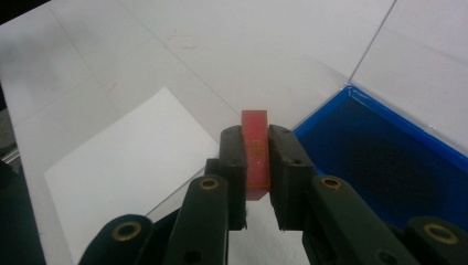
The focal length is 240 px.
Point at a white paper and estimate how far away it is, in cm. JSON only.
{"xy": [117, 176], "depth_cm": 21.7}
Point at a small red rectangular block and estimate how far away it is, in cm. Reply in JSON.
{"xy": [254, 117], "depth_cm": 10.8}
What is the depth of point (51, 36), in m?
0.36
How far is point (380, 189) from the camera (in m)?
0.16
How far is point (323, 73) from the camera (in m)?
0.23
